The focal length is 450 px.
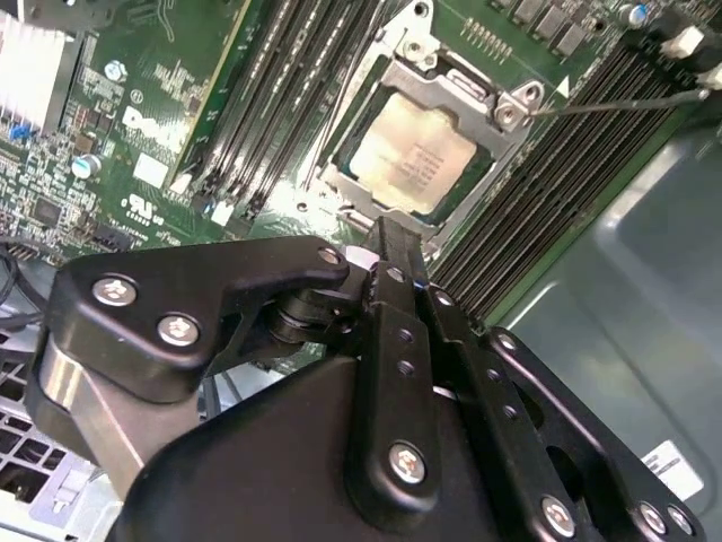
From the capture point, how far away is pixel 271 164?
19.9 centimetres

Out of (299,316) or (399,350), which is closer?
(399,350)

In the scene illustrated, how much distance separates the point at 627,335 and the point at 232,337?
14.7 cm

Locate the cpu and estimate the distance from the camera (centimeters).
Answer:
(420, 153), 18.9 centimeters

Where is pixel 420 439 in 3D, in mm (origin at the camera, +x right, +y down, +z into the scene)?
(9, 26, 67)

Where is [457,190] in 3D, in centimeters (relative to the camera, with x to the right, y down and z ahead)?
(4.5, -3.6, 20.4)

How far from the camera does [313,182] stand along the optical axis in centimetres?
20.1

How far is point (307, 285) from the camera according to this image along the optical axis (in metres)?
0.106

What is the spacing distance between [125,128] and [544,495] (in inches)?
8.08

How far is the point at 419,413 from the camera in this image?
73 mm

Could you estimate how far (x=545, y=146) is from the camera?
0.194 m

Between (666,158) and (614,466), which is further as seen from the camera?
(666,158)

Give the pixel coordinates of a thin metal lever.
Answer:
[610,106]

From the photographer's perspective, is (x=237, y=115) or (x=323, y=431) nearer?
(x=323, y=431)

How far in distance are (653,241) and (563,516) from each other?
0.506 ft

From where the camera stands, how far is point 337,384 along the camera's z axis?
0.080 m

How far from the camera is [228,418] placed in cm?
6.5

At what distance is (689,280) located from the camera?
0.158 m

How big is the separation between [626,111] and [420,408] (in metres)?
0.176
